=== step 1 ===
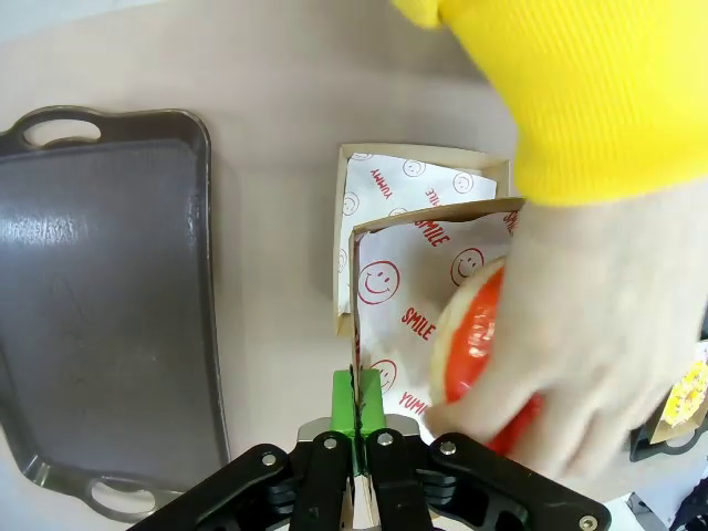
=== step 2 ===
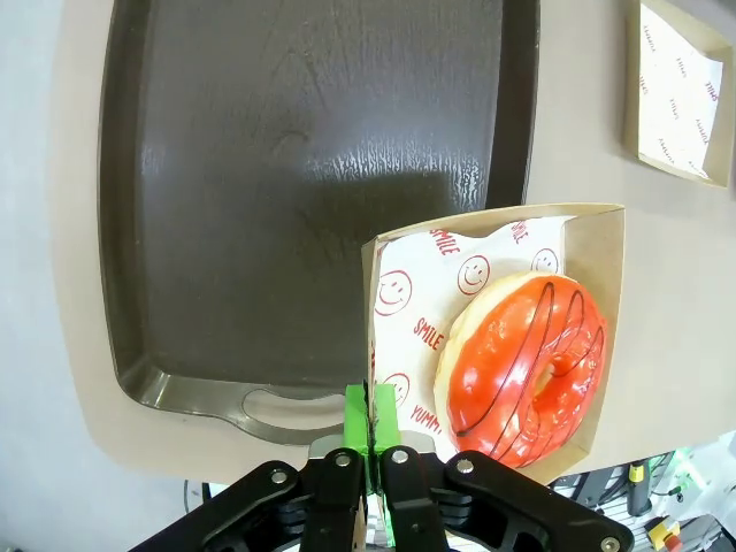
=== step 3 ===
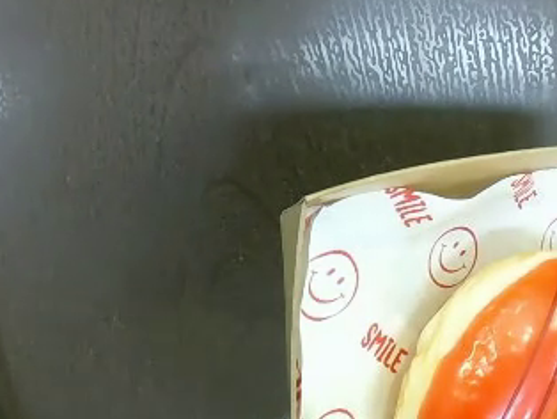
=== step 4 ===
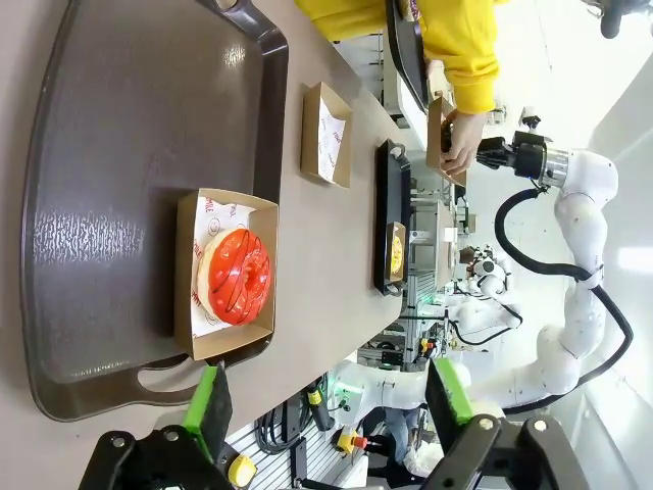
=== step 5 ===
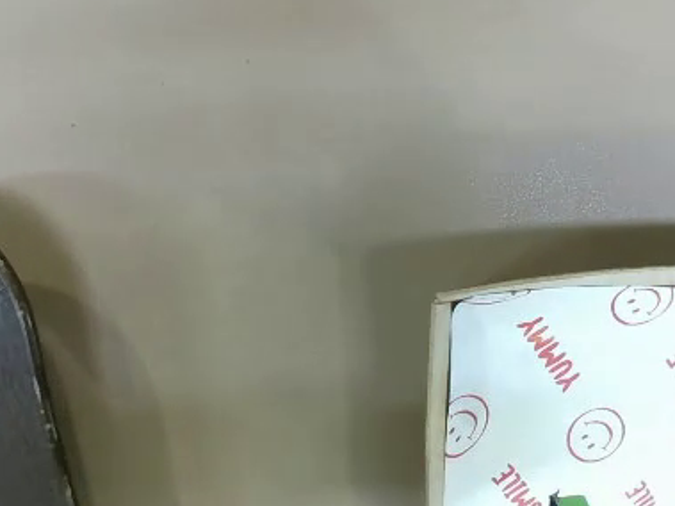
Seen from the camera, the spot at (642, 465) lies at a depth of 17.0 cm.
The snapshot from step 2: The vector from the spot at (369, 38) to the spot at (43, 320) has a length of 34.7 cm.
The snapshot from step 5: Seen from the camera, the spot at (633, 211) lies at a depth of 15.9 cm.
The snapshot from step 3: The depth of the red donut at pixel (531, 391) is 14.8 cm.
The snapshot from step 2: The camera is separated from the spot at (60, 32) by 21.6 cm.
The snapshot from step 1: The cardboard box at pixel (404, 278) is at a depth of 13.9 cm.
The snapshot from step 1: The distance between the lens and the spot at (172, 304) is 30.8 cm.
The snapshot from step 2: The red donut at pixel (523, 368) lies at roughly 15.3 cm from the camera.
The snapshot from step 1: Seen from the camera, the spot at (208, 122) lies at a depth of 28.3 cm.
